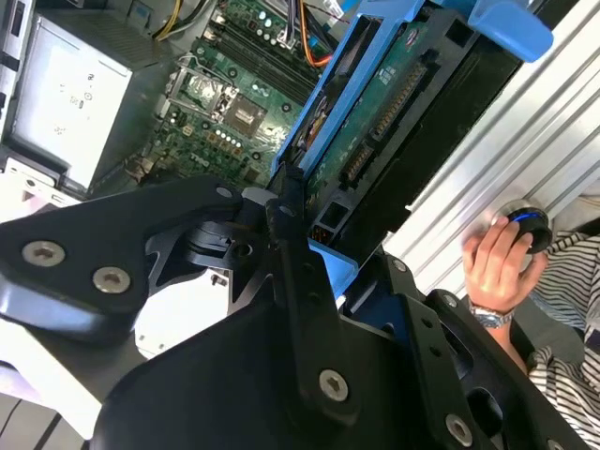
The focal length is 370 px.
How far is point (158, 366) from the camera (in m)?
0.063
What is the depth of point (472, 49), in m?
0.099
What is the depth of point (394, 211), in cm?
12.1
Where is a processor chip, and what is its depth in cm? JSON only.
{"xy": [245, 116], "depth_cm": 46.4}
